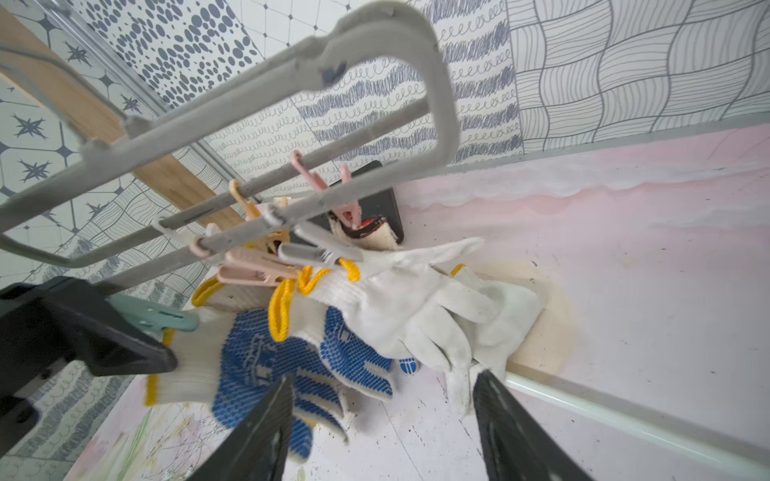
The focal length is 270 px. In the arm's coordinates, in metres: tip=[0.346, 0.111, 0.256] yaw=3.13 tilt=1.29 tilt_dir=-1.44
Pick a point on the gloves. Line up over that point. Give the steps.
Gloves: pixel (417, 316)
Going straight down, the gripper lands at: (494, 477)
Offset right in the picture ≈ -0.021 m
Offset up in the picture ≈ 0.093 m
Picture right, in the arm's axes = (cos(yaw), sin(yaw)) = (cos(3.13), sin(3.13)) = (-1.000, 0.012)
Picture up, in the arm's axes = (-sin(yaw), cos(yaw)) = (-0.012, -1.000)
Move = offset right × picture right + offset up × picture up = -0.021 × (-1.000, 0.012) + 0.093 × (-0.012, -1.000) = (0.020, -0.093) m
Target = tip + move = (0.346, 0.111) + (0.020, -0.093) = (0.366, 0.018) m
Length of the move = √(0.020² + (-0.093)²) = 0.095 m
Lined up to begin with (within 0.02 m)? 0.095 ≥ 0.02, so no
